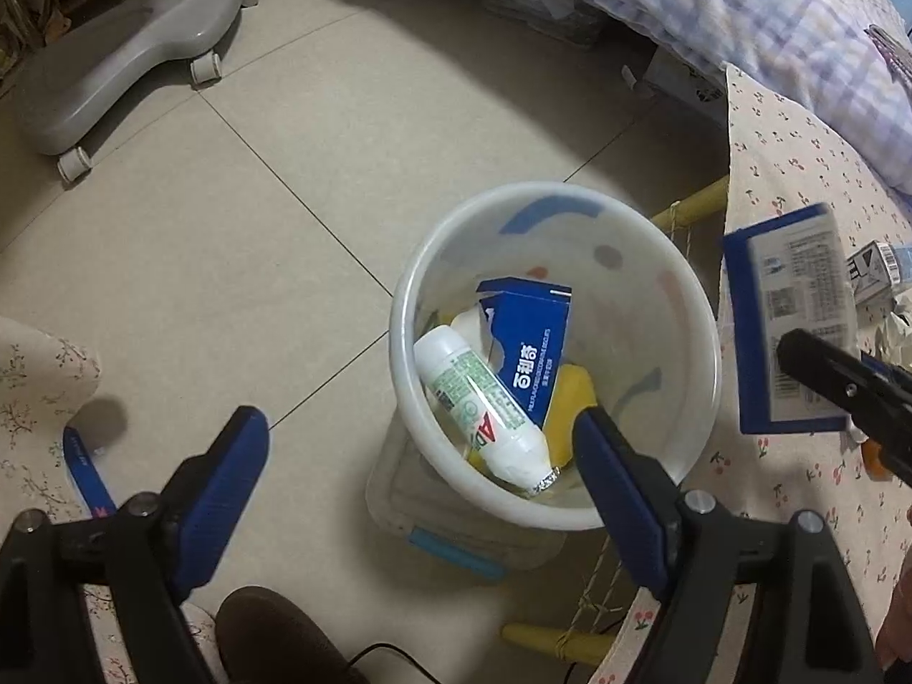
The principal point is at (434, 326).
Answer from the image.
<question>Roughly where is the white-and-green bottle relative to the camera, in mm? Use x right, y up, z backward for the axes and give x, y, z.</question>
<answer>(30, -57, -241)</answer>
